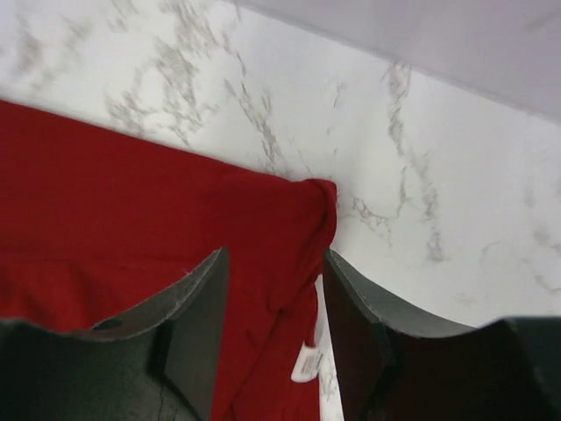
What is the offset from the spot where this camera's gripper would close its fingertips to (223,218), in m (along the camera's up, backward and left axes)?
(0.016, -0.089, 0.036)

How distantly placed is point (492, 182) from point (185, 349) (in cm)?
25.9

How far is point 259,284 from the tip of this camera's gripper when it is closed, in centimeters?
8.9

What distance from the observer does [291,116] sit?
0.246 m

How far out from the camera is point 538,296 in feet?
0.847

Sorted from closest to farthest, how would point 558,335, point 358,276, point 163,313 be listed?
point 558,335, point 163,313, point 358,276

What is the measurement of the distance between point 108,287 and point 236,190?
0.357 feet

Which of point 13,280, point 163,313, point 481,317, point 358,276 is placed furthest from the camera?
point 481,317

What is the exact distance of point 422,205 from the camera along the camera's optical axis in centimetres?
25.2

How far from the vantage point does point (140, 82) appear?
239 millimetres

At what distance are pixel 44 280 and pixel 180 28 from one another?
19.8cm

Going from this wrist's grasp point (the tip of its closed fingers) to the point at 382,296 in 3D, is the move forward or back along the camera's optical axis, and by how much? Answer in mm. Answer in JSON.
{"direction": "back", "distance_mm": 56}

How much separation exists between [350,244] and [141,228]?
14.7 cm

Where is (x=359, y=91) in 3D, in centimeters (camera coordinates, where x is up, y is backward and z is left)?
(8.8, -25.0, -5.9)

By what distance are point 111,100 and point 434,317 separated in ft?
0.795

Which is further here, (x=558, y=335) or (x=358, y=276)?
(x=358, y=276)

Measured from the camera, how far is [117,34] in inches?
9.37

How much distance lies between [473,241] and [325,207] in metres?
0.118

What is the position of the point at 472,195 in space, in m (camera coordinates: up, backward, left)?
(0.012, -0.255, -0.145)

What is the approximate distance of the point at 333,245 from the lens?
247mm

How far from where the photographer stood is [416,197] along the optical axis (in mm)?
252

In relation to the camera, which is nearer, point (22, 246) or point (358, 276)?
point (358, 276)

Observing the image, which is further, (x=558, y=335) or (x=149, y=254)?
(x=149, y=254)

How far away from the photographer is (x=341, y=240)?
248 mm

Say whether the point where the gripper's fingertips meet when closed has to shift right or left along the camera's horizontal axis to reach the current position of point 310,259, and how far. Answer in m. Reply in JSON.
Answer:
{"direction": "right", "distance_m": 0.023}

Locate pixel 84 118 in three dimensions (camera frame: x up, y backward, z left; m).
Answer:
(0.064, -0.235, 0.135)

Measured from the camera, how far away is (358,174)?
249 millimetres
